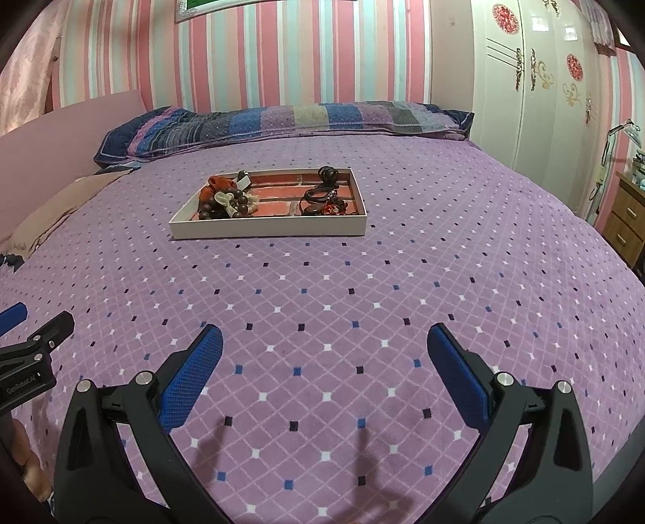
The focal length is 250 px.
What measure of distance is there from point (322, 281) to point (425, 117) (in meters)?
1.308

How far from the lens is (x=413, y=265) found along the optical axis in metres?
0.313

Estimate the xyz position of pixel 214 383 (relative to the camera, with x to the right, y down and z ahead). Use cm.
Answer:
(-9.5, 11.2, 18.5)

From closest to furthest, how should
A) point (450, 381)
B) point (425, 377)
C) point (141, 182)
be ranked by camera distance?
point (450, 381) → point (425, 377) → point (141, 182)

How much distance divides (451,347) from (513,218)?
507 mm

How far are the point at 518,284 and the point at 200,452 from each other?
1.330ft

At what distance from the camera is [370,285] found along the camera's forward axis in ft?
0.936

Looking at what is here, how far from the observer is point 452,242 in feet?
1.160

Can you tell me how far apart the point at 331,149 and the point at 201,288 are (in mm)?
727

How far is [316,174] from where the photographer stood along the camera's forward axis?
558mm

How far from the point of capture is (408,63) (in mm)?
1327

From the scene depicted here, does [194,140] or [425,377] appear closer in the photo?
[425,377]

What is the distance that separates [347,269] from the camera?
31.1 centimetres

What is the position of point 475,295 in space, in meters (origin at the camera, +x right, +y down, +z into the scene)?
(0.184, 0.046, 0.256)

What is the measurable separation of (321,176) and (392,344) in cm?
40.6

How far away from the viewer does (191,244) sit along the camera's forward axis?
37.2 cm

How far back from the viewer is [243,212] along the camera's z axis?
0.419m

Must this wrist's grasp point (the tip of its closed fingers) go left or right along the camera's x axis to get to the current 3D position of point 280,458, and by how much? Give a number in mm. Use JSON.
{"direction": "left", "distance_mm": 32}

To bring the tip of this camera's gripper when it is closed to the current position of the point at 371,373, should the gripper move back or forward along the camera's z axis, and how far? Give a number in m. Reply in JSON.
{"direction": "forward", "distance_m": 0.064}

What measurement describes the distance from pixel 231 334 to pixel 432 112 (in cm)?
162.0

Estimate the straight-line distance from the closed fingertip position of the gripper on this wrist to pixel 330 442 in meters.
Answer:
0.103

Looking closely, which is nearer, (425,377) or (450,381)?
(450,381)

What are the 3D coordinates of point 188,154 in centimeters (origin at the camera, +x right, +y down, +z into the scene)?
(-64.1, -48.9, 100.2)

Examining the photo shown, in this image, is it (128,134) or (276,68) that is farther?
(276,68)

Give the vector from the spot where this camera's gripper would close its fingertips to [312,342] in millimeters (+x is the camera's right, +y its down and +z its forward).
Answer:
(-10, 43, 95)

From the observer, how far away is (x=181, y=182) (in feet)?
2.140

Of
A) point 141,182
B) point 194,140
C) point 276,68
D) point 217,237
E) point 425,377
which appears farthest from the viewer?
point 276,68
